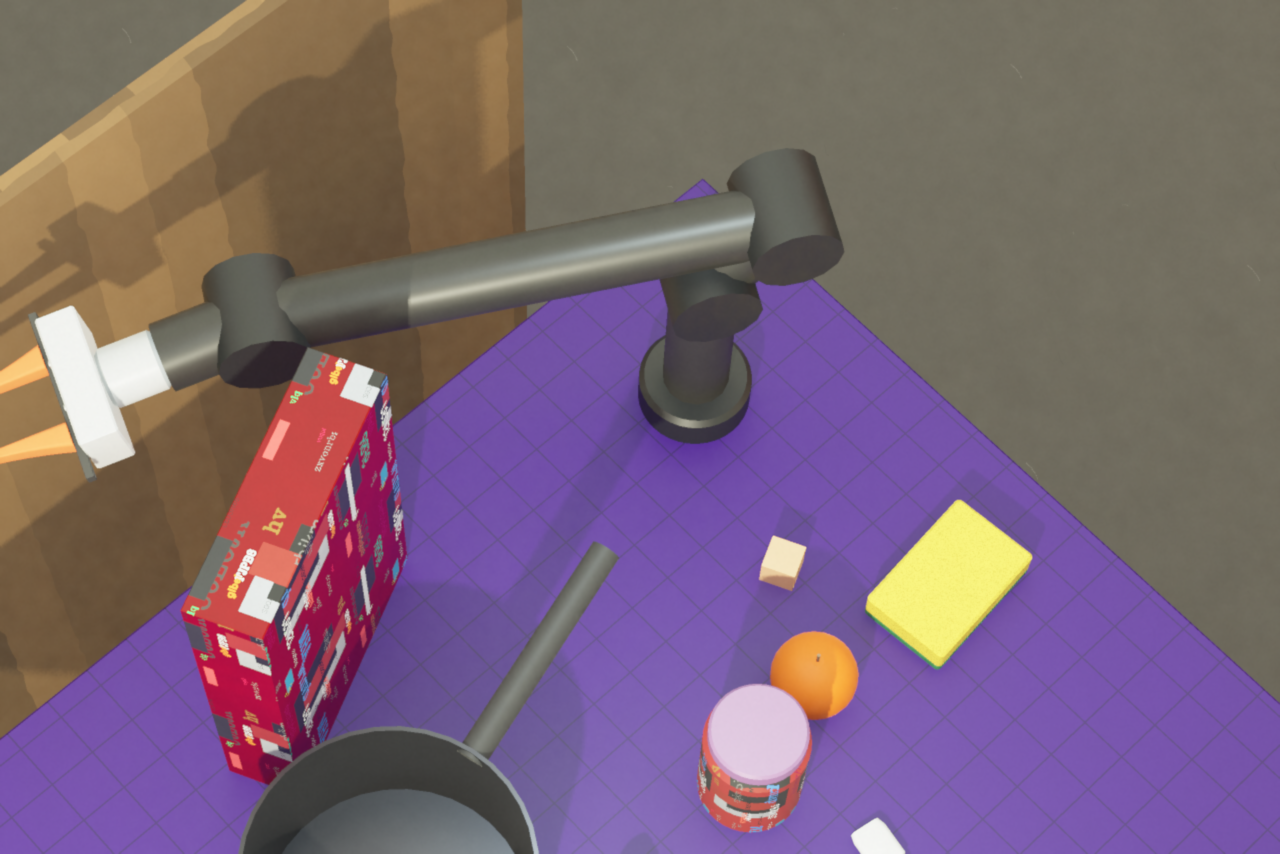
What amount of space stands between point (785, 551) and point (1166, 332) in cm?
105.4

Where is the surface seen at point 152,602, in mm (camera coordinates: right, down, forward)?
(-457, 165, 2588)

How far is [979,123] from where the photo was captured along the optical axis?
3.08m

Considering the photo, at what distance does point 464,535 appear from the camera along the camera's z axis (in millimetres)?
2060

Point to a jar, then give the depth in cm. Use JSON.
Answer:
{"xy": [753, 758], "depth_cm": 187.1}

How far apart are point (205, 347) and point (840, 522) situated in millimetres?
500

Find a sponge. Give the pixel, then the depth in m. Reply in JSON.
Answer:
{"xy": [948, 584], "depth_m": 2.023}

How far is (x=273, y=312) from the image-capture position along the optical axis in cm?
189.0

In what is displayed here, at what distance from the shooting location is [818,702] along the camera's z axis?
1.96 meters

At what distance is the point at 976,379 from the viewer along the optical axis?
293.1 centimetres

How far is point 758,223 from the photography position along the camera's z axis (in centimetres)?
187.9

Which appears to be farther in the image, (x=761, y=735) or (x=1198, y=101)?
(x=1198, y=101)

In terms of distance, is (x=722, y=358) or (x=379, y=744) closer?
(x=379, y=744)

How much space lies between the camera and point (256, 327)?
74.07 inches

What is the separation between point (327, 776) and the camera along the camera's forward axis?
6.256 feet

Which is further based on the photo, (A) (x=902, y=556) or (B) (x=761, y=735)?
(A) (x=902, y=556)

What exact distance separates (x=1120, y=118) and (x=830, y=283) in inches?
15.62

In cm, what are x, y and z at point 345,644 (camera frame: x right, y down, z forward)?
(-20.7, 15.3, 193.8)

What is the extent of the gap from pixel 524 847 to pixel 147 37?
4.871 ft
